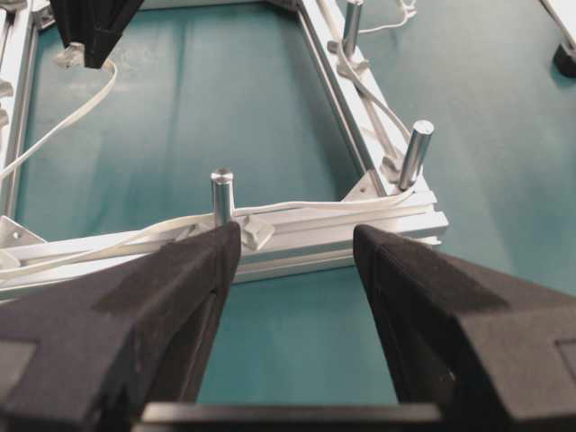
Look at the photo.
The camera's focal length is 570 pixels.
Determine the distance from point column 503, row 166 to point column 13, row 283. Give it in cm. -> about 35.0cm
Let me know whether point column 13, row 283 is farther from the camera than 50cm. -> no
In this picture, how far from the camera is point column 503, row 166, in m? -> about 0.438m
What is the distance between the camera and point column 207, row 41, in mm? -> about 536mm
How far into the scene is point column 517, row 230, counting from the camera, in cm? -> about 39.5cm
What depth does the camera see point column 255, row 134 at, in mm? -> about 452mm
